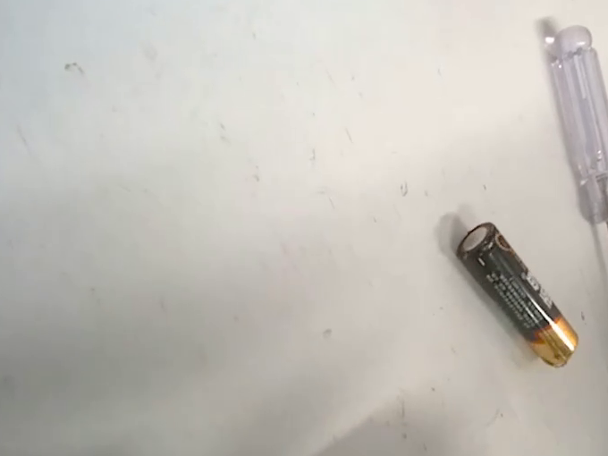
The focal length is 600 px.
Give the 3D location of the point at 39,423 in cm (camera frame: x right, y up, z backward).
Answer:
(-4.4, -3.2, -11.3)

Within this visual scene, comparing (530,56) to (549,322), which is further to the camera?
(530,56)

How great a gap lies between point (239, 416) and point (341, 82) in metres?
0.087

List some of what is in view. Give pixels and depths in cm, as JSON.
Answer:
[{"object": "screwdriver", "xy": [592, 126], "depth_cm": 23.0}]

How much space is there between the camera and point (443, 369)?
167mm

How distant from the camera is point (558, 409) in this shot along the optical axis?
0.625ft

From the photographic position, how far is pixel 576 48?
0.232 metres

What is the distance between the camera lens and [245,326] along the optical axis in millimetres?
138

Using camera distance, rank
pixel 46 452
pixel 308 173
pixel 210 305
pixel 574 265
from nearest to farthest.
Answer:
1. pixel 46 452
2. pixel 210 305
3. pixel 308 173
4. pixel 574 265

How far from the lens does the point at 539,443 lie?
0.597 ft

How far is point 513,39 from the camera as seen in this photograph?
0.223m

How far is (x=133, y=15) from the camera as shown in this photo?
13.9cm

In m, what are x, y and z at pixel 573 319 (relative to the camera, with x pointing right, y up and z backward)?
(0.100, -0.032, -0.207)

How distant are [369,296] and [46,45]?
89 millimetres

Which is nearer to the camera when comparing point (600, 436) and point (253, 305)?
point (253, 305)

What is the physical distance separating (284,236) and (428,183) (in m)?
0.055

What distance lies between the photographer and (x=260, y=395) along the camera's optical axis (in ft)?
0.445
